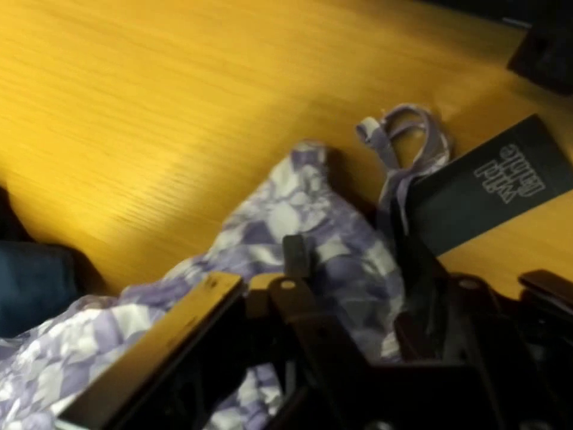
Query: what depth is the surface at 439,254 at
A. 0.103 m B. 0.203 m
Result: B
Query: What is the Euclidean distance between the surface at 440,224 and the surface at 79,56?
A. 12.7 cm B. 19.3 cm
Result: B
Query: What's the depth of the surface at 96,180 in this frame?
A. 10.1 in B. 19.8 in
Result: A
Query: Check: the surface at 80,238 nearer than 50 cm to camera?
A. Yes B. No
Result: A
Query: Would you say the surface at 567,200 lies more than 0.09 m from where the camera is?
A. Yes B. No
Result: A
